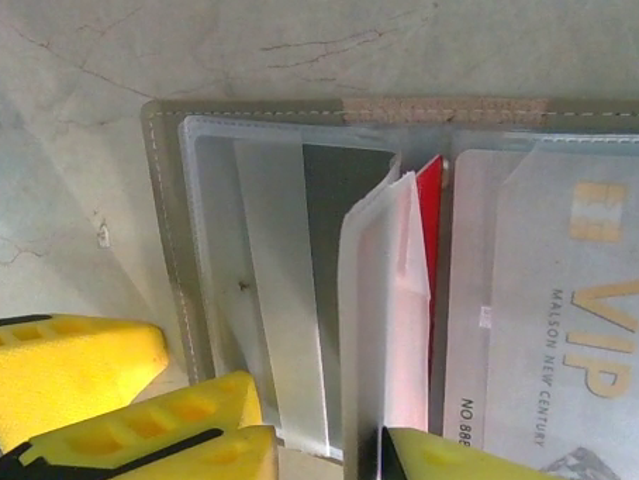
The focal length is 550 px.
depth to the pale sleeve leaf at column 373, row 316 (centimeters)	9.2
the white VIP card at column 611, row 328 camera depth (centimeters)	10.9
lens-to-point column 301, row 83 distance (centimeters)	13.2
the red card at column 431, row 209 range from camera (centimeters)	11.3
farther from camera (point column 168, row 21 vs point column 268, row 438)	point column 168, row 21
